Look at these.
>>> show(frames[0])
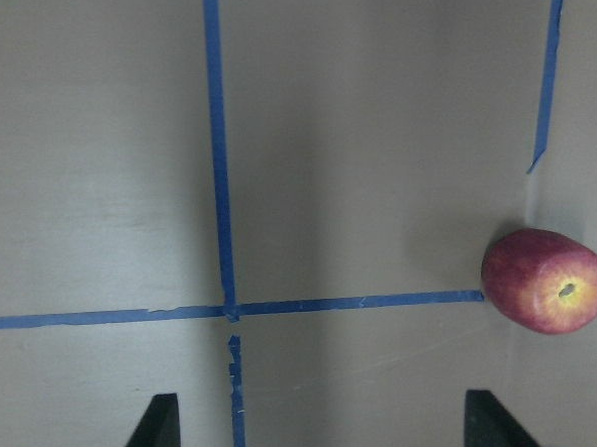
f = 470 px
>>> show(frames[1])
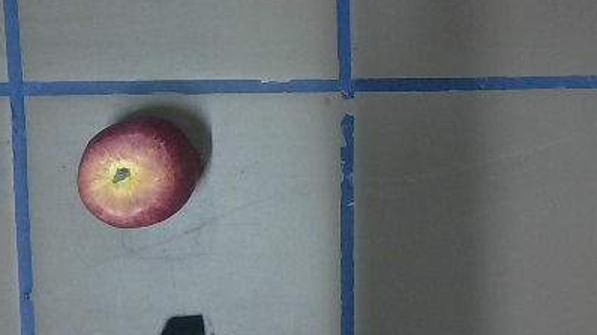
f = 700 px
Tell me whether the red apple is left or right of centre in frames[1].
left

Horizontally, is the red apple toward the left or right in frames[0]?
right

